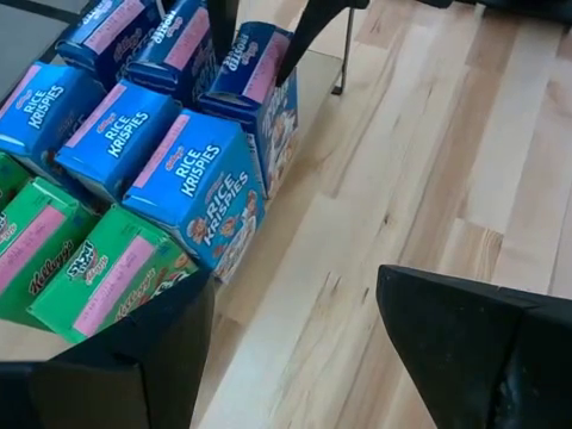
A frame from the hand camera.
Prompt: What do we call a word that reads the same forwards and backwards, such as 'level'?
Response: A word that reads the same in both directions is called a palindrome.

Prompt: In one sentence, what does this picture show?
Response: It shows small blue, dark blue and green cereal boxes grouped together beside a light wood-plank surface, with dark gripper parts at the edges of the view.

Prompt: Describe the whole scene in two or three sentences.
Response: Small cereal boxes are grouped in rows on the left, with dark blue ones at the back, bright blue Rice Krispies boxes in the middle and green ones in front. Much of the rest of the view is a pale wood-plank surface. Black gripper parts reach in from the top and bottom edges.

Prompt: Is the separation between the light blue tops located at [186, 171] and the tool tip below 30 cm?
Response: Yes.

